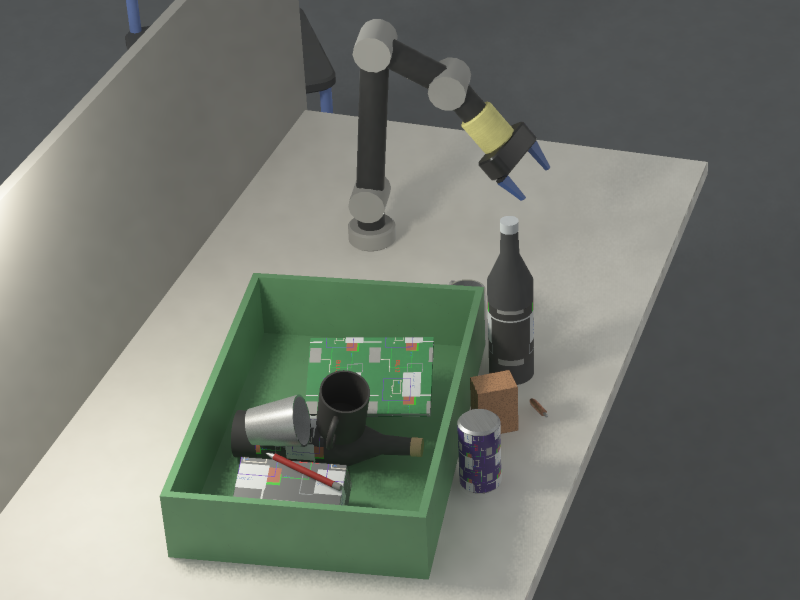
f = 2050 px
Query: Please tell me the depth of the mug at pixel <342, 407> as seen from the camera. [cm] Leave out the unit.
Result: 323
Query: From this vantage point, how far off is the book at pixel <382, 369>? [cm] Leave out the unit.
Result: 329
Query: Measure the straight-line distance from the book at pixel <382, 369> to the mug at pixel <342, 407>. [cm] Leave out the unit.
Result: 10
